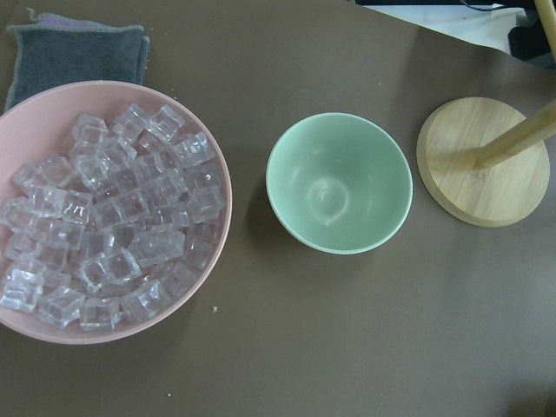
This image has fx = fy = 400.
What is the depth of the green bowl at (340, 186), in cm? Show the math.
Physical size ≈ 13.3 cm
Edges: (267, 183), (412, 183)
Size in pixels = 412 − 267 = 145 px
Depth = focal length × physical size / size in pixels = 400 × 13.3 / 145 = 36.7 cm
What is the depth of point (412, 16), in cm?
61.1
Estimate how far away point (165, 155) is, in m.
0.340
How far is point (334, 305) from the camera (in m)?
0.389
